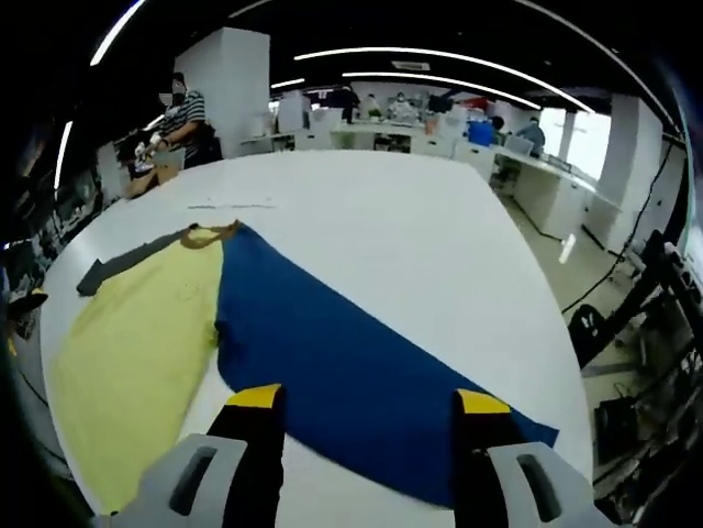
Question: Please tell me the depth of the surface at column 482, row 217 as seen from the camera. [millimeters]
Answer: 387 mm

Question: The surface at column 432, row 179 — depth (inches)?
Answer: 21.6 in

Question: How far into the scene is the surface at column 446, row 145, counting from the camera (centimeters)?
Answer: 176.3 cm

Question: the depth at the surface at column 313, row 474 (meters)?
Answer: 0.107 m

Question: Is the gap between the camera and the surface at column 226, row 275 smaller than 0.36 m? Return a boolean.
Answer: true

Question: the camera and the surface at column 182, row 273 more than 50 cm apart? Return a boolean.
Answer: false

